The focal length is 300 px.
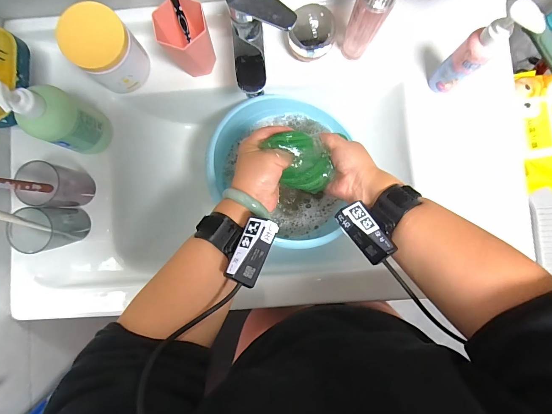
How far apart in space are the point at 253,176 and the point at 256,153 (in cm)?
3.0

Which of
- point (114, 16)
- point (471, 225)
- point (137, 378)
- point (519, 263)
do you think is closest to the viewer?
point (137, 378)

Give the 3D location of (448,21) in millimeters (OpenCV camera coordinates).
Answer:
(274, -297, 473)

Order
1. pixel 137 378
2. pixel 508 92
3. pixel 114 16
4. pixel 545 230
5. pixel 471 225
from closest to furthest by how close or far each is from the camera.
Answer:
pixel 137 378
pixel 471 225
pixel 114 16
pixel 508 92
pixel 545 230

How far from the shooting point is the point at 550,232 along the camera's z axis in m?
1.246

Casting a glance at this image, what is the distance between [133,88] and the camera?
1.563 ft

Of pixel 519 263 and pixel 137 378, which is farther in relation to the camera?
pixel 519 263

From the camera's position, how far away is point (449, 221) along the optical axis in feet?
1.014

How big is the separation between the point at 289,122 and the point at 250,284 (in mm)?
343

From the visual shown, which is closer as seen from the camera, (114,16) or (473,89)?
(114,16)

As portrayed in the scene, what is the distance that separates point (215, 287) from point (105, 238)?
28.4 centimetres

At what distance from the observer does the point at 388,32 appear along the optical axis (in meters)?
0.482

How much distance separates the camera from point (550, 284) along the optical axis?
253 mm

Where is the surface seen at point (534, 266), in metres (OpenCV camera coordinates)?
(0.220, 0.051, 0.260)

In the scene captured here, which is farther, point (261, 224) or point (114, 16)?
point (114, 16)

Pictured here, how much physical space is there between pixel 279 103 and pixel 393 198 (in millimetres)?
289

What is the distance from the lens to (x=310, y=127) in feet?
1.796

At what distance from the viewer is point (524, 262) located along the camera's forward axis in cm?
26.3

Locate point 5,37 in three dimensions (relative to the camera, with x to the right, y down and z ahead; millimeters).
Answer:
(-362, -228, 386)

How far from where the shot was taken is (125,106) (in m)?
0.506

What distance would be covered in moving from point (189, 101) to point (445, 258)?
52.3 centimetres

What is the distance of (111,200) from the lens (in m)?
0.490

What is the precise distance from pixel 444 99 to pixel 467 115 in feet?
0.142
